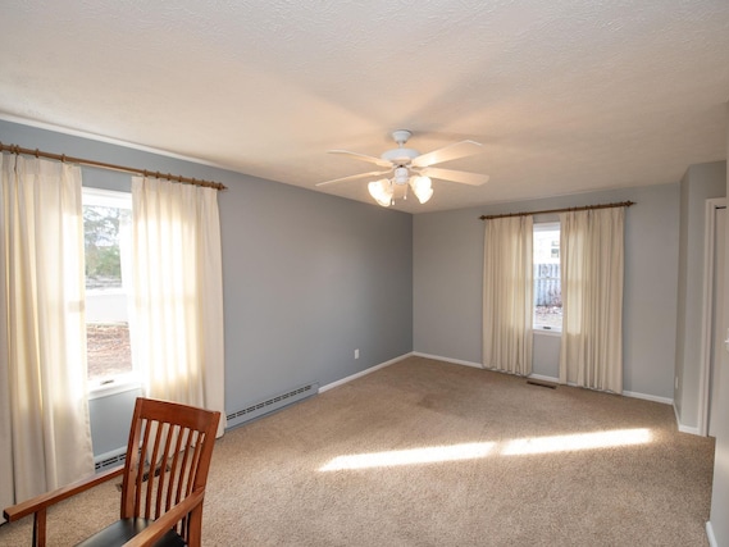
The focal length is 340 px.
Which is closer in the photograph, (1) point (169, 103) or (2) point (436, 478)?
(1) point (169, 103)

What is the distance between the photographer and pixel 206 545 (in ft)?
6.11

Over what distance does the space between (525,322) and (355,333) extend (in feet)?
7.64

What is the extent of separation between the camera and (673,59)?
4.71ft

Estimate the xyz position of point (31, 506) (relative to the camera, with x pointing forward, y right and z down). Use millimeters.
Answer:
(1238, -1217, 853)

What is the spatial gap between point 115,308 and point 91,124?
4.34 ft

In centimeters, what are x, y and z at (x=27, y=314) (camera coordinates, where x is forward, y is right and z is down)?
(210, -208, 25)

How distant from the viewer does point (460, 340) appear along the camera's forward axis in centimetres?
524

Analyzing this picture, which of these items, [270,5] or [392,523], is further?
[392,523]

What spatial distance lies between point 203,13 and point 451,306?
4.79 m

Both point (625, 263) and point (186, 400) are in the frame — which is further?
point (625, 263)

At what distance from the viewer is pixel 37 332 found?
2122 mm

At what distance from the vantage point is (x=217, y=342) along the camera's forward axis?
3.02m

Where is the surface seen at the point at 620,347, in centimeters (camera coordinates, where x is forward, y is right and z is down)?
(388, 297, 86)

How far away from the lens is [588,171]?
126 inches

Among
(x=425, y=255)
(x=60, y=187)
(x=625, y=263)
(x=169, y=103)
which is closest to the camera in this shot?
(x=169, y=103)

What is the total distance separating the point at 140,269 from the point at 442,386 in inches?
139

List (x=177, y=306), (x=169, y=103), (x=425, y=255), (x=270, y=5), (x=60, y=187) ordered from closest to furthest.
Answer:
(x=270, y=5) → (x=169, y=103) → (x=60, y=187) → (x=177, y=306) → (x=425, y=255)

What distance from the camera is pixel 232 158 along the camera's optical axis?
2.84 metres

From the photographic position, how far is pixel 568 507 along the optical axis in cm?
213

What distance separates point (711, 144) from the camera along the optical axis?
7.92 feet

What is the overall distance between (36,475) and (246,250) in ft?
6.99

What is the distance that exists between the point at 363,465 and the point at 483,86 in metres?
2.66
